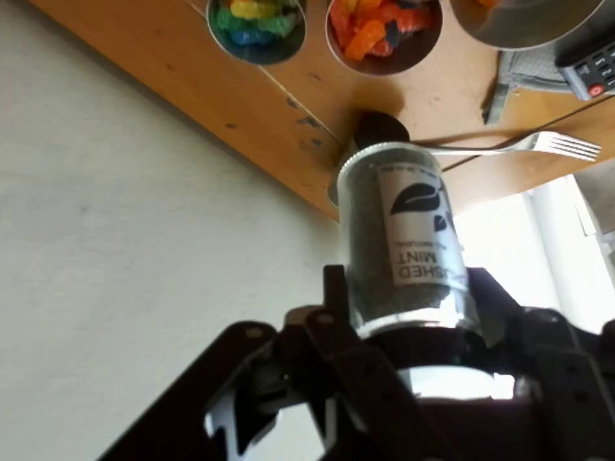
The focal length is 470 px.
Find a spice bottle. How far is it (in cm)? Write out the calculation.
Location: (405, 224)
Opposite edges: (342, 245), (455, 232)
Span in the image = √((455 - 342)² + (245 - 232)²) = 114 px
Real span ≈ 3.7 cm
Depth = focal length · real span / span in the image = 470 · 3.7 / 114 = 15.3 cm
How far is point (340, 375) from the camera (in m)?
0.094
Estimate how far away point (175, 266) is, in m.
0.372
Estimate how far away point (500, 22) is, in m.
0.285
